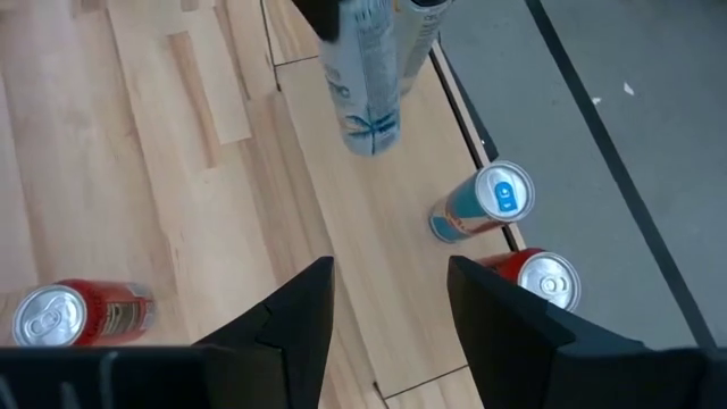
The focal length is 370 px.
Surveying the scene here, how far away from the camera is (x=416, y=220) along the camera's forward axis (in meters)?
0.43

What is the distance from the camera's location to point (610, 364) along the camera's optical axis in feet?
0.16

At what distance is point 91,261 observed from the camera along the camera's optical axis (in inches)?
16.67

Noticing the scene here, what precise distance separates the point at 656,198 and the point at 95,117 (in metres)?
1.82

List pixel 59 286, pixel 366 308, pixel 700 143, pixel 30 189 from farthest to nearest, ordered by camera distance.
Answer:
pixel 700 143
pixel 30 189
pixel 366 308
pixel 59 286

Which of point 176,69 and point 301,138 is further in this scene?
point 176,69

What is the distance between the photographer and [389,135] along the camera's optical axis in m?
0.34

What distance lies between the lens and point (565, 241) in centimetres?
137.0

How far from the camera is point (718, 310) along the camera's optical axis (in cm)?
138.1

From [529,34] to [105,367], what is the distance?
1882 mm

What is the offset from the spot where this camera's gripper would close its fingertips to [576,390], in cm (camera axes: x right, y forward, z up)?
(2.2, -5.5, -0.9)

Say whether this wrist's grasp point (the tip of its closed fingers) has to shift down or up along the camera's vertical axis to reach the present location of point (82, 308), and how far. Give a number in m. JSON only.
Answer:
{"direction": "down", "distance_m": 0.065}

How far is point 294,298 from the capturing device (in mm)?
75

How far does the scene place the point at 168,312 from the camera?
41.9 cm

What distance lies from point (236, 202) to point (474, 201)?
11.41 inches

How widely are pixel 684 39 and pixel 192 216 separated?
7.259ft

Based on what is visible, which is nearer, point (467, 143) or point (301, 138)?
point (301, 138)

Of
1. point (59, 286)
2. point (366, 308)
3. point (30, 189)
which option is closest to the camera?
point (59, 286)

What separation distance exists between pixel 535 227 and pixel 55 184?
138.3 centimetres

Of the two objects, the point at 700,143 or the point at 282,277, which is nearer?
the point at 282,277

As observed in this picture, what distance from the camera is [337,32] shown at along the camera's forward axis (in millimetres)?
236

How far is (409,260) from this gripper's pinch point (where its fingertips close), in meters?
0.31

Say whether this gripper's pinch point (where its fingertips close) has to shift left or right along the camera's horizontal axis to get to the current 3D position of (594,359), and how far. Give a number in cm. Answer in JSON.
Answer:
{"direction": "right", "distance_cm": 2.2}

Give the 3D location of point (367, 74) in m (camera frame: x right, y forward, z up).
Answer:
(0.005, 0.271, 0.098)

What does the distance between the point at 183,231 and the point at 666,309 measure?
65.69 inches

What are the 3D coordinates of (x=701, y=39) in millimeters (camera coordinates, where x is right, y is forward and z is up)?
(1556, 1672, 769)

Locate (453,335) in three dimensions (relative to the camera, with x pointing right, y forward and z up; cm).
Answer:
(10.1, 40.3, -14.1)
